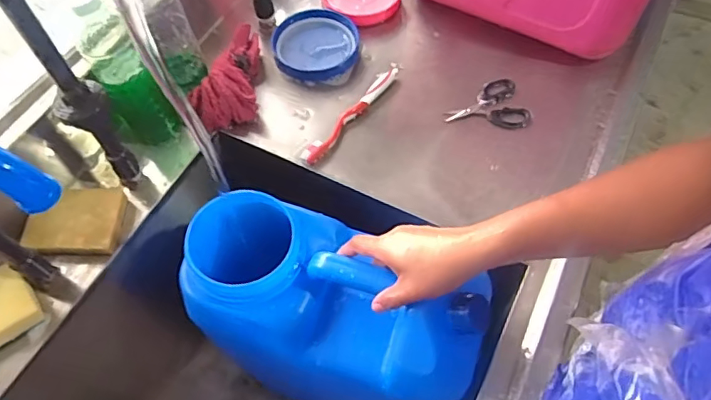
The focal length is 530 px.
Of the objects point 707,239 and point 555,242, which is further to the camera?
point 555,242

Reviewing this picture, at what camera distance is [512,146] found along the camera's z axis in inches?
25.89

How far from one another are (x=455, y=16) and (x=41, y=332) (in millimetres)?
660

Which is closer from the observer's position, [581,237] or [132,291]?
[581,237]

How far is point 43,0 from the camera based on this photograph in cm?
66.5

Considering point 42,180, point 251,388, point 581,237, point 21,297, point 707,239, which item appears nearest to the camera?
point 42,180

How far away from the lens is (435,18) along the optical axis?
0.77m

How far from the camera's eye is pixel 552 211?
436 mm

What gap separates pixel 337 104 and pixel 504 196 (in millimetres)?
249

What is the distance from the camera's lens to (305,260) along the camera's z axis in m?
0.55

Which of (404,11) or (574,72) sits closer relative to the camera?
(574,72)

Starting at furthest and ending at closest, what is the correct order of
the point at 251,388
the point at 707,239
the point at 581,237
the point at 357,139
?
the point at 251,388
the point at 357,139
the point at 581,237
the point at 707,239

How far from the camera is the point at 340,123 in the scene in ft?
2.23

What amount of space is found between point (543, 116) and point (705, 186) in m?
0.30

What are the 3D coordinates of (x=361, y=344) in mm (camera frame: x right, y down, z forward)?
(6, 150, 547)

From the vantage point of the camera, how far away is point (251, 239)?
0.56 m

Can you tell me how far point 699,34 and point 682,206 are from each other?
175.8 centimetres

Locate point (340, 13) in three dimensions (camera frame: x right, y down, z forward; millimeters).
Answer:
(-22, -268, 752)

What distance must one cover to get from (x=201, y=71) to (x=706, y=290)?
0.62 metres

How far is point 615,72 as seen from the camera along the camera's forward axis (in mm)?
699

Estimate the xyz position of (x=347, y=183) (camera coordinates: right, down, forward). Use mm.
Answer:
(-10, -19, 635)

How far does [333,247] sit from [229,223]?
114 mm

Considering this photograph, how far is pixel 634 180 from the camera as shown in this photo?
0.42 meters
